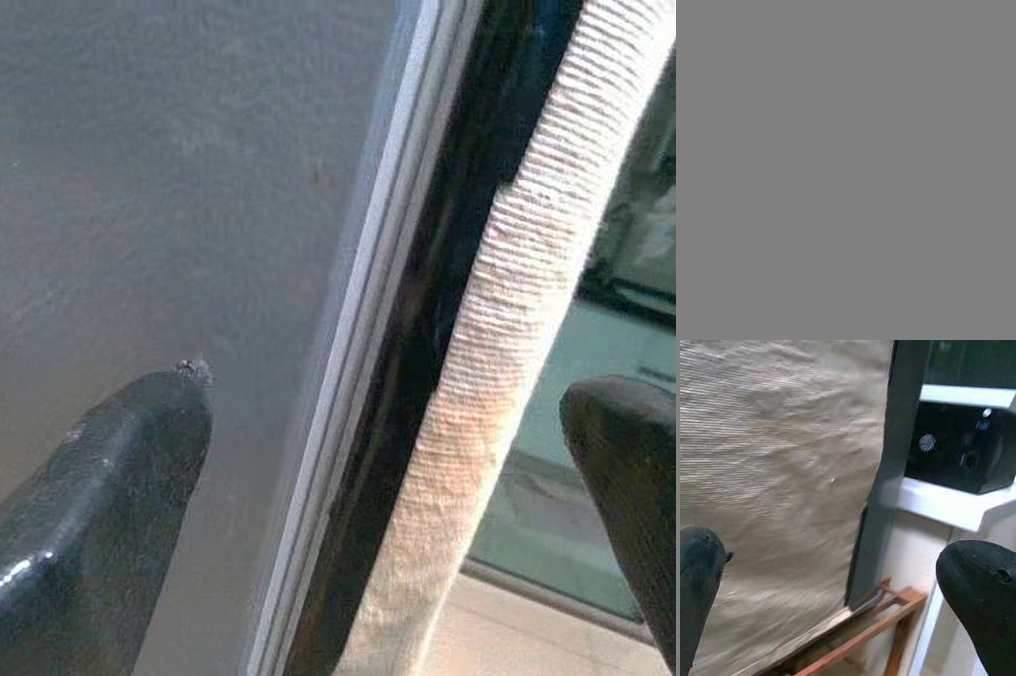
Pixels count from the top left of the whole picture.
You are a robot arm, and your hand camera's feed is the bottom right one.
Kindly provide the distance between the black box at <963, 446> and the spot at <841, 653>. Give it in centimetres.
approx. 38.8 centimetres

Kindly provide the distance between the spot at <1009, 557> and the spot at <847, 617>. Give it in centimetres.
approx. 34.1 centimetres

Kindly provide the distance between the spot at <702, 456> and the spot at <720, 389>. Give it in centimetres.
approx. 4.1 centimetres

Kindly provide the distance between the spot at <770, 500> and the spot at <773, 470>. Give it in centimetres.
approx. 2.2 centimetres

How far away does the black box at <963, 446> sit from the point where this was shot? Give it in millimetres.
approx. 603 millimetres

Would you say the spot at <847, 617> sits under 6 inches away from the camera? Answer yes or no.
no

